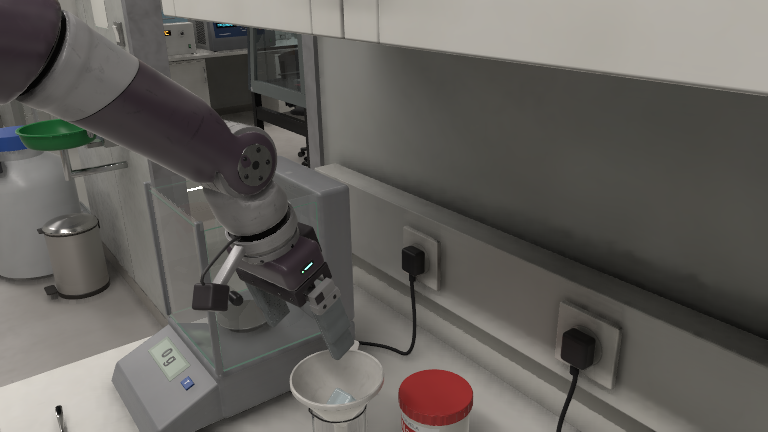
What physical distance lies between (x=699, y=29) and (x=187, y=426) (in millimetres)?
787

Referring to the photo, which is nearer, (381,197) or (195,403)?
(195,403)

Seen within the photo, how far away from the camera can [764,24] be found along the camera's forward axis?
0.888ft

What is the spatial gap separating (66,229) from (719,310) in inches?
116.62

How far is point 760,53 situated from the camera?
275 millimetres

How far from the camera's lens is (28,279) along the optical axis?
10.772 ft

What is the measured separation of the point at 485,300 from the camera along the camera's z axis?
35.12 inches

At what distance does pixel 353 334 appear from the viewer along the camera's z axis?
97.9cm

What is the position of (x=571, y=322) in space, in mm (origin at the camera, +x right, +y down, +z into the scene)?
(228, 130, 759)

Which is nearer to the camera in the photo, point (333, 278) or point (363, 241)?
point (333, 278)

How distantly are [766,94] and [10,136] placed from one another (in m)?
3.492

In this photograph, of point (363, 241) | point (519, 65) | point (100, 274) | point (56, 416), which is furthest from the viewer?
point (100, 274)

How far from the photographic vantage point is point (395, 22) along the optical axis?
47.1 cm

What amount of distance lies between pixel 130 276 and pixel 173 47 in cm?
325.9

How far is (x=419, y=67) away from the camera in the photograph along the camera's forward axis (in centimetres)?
97.9

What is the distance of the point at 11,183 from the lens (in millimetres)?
3088

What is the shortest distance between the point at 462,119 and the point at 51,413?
743mm

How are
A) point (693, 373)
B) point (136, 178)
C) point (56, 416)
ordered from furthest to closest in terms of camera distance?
point (136, 178), point (56, 416), point (693, 373)

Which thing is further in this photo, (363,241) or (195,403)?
(363,241)

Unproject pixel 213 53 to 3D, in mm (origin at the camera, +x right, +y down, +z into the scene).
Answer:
(-1616, -1540, 5910)

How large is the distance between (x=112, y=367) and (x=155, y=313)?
1.967 m

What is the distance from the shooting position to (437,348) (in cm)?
104.9

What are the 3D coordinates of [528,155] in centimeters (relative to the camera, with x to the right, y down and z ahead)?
(19.5, -8.2, 84.2)
